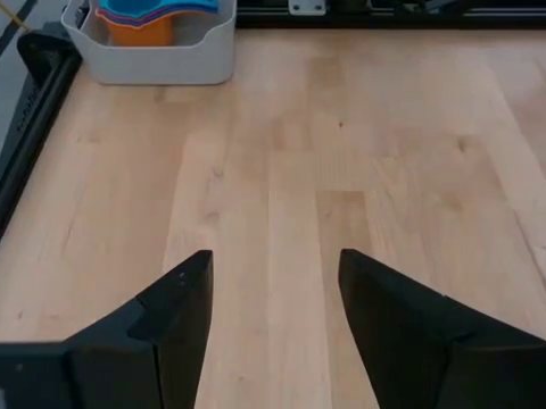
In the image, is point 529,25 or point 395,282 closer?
point 395,282

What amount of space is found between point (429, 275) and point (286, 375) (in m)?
0.15

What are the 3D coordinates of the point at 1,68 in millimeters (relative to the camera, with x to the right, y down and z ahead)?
(-1345, -676, 1715)

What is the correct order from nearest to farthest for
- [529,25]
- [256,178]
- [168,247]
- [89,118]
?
1. [168,247]
2. [256,178]
3. [89,118]
4. [529,25]

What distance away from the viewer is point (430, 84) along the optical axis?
1.535 ft

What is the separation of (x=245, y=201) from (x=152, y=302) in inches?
11.46

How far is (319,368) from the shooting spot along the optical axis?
0.915ft

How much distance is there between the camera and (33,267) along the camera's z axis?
1.021 feet

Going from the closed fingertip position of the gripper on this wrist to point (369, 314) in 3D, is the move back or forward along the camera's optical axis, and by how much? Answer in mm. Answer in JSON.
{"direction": "back", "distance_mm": 21}

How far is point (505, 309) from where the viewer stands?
313 millimetres

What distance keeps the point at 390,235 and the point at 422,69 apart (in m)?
0.26

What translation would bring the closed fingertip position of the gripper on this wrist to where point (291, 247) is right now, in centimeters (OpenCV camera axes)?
(1.5, 1.8, 22.6)

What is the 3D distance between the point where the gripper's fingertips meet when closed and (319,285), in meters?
0.21

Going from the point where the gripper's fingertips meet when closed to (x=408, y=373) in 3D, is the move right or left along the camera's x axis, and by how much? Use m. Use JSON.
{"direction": "right", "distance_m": 0.025}

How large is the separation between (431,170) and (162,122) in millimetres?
298

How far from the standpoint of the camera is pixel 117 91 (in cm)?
44.2

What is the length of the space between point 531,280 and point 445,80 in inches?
10.32

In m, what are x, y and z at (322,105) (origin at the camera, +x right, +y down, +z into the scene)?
(0.057, -0.117, 0.441)

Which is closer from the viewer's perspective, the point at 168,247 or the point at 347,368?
the point at 347,368

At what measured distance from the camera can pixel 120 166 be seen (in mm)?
379

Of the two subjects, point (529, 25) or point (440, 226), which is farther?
point (529, 25)

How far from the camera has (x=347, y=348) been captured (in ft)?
0.95

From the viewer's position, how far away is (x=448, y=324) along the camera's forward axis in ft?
0.22

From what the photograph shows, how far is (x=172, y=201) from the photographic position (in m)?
0.36

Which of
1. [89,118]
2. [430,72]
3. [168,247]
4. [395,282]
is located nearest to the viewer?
[395,282]

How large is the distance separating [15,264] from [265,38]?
16.22 inches

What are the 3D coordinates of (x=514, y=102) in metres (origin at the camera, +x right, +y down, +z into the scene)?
(0.283, -0.120, 0.454)
